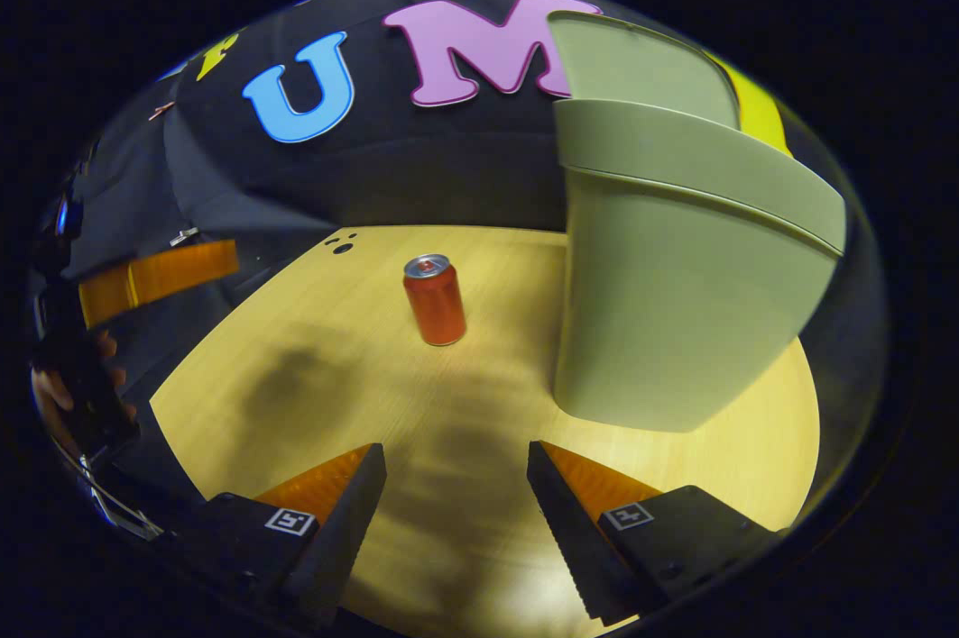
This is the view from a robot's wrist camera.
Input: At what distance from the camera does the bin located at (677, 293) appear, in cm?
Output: 11.8 centimeters
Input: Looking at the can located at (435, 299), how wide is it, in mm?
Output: 59 millimeters
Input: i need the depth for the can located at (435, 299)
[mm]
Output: 318 millimeters
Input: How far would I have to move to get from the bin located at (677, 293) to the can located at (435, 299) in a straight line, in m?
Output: 0.243 meters
